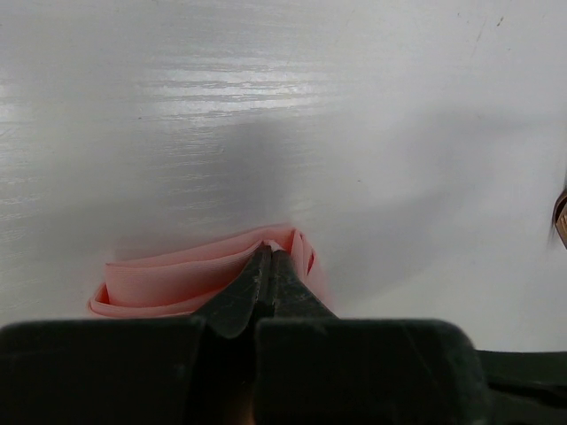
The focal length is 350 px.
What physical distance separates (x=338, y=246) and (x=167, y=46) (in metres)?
0.117

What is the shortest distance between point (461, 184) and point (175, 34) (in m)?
0.184

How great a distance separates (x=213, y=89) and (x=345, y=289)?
0.407 feet

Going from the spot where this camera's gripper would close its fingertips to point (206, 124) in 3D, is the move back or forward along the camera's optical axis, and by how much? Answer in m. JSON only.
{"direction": "back", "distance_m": 0.024}

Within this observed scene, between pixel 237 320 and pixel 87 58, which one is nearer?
pixel 237 320

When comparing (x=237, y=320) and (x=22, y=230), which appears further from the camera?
(x=22, y=230)

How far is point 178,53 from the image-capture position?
113 mm

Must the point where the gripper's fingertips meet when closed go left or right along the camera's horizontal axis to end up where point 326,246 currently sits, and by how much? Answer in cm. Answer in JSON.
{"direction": "right", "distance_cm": 2.6}

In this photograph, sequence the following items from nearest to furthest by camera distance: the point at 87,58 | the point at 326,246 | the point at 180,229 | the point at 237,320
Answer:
the point at 237,320 < the point at 87,58 < the point at 180,229 < the point at 326,246

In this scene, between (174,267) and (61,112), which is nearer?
(61,112)

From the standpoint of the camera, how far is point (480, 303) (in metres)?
0.280

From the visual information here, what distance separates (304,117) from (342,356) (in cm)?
12.6

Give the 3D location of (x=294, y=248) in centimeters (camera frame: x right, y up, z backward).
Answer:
(0.4, -1.4, -15.9)

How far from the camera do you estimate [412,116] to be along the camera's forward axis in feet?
0.581

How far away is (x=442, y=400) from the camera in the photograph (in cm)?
2.9

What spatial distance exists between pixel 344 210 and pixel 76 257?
0.116 metres

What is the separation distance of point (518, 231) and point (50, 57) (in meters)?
0.315

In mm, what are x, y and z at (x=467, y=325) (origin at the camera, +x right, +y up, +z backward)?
(147, -88, -280)

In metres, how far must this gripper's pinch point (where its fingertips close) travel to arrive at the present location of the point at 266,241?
0.007

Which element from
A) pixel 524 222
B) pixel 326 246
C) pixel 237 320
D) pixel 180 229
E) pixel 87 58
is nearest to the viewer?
pixel 237 320

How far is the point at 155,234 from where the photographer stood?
128mm

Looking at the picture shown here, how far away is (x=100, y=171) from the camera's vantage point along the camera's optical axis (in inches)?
4.41

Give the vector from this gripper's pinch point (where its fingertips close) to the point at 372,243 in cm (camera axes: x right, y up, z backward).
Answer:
(5.3, 0.2, -4.1)

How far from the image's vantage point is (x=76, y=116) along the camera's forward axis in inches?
4.10

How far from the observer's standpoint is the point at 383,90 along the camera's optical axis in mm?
162

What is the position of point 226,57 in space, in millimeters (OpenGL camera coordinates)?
(-21, 56, -121)

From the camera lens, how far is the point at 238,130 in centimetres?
13.2
